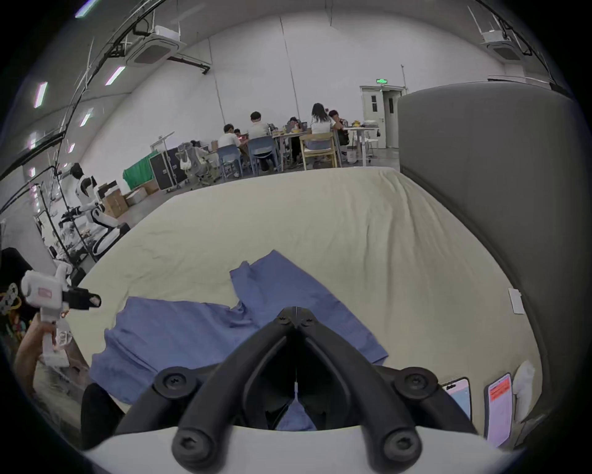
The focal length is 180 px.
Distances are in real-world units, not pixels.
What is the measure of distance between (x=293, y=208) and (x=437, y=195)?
66.2 centimetres

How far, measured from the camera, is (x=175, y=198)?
4.476ft

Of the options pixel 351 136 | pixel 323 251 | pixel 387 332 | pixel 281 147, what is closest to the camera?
pixel 387 332

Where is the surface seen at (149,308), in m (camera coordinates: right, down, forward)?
(-0.402, 0.195, 0.347)

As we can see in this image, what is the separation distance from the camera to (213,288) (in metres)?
0.403

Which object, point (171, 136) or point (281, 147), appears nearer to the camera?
point (281, 147)

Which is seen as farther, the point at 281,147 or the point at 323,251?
the point at 281,147

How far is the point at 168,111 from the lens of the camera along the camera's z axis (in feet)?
14.908

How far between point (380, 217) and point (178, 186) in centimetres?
605.5

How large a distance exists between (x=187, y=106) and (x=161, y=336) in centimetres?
757.1

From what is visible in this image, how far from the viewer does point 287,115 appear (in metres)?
4.684

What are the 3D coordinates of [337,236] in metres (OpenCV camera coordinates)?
(0.121, -0.002, 0.503)

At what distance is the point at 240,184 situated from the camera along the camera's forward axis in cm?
120.8

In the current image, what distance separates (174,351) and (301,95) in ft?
20.058

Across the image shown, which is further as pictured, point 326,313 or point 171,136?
point 171,136

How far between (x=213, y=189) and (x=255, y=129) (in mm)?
2032

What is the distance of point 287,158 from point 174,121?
17.673 feet

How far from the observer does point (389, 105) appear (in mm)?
4265

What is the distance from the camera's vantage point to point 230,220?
2.323ft

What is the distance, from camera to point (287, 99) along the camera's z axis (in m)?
4.380

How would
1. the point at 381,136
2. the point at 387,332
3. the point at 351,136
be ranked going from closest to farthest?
the point at 387,332 < the point at 351,136 < the point at 381,136

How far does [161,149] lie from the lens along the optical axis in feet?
18.128

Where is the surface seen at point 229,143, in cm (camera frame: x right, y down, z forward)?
(-129.6, -182.6, 294.7)
